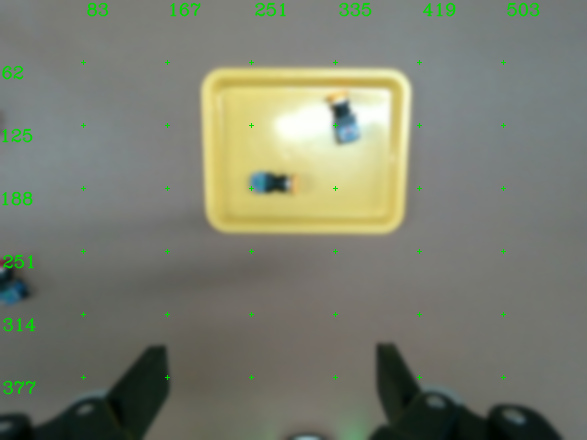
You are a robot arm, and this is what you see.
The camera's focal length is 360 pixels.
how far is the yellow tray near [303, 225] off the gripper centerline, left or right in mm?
28 mm to the right
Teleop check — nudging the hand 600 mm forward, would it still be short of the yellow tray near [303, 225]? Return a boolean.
false
